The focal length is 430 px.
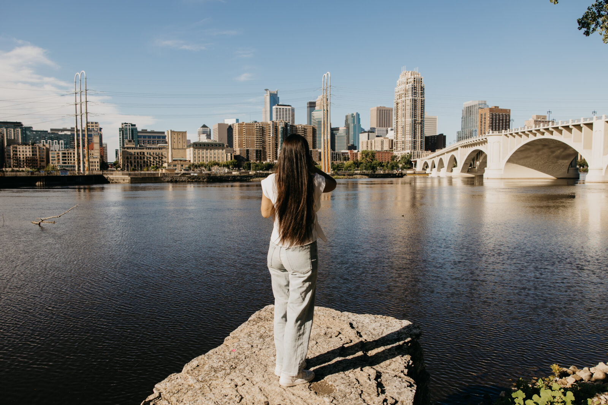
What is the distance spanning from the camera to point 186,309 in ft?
20.8

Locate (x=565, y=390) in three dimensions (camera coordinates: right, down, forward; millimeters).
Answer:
(2419, 1735, 3936)

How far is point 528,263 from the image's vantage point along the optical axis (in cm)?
941

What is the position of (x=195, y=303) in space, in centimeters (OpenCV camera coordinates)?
(-168, 158, 661)

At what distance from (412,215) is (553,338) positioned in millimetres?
14699

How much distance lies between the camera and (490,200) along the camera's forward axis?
2898cm

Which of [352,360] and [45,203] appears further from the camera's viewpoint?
[45,203]

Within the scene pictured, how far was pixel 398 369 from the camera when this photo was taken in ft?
12.3

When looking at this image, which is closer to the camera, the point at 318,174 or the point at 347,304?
the point at 318,174

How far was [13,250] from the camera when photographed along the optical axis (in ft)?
37.2

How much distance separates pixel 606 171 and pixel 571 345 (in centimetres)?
6354

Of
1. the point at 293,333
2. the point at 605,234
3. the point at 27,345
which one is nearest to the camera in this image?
the point at 293,333

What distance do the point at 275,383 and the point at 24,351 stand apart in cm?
339

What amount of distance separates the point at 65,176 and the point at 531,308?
7527 cm

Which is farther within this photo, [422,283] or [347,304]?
[422,283]

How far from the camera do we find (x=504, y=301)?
6727 mm

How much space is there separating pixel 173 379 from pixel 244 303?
2.95 metres

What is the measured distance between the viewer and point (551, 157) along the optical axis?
261 feet

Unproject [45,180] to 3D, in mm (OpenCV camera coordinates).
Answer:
(-39655, -3317, 65188)

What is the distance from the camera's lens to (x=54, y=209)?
23.4 metres

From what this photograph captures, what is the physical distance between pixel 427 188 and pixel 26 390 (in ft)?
163

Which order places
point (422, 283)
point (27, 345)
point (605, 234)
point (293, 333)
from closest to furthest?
1. point (293, 333)
2. point (27, 345)
3. point (422, 283)
4. point (605, 234)

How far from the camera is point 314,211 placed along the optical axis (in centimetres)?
356
